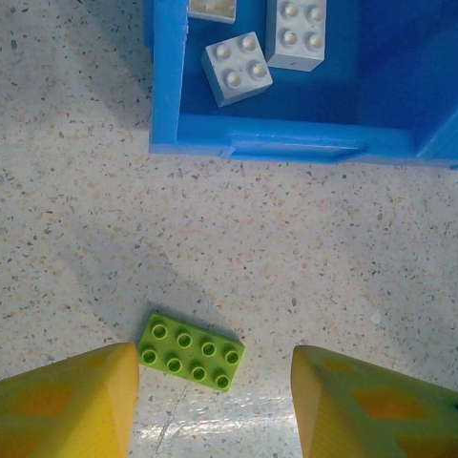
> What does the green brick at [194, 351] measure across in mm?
32 mm
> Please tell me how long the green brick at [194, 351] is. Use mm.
63 mm
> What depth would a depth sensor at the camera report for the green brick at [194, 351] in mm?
227 mm
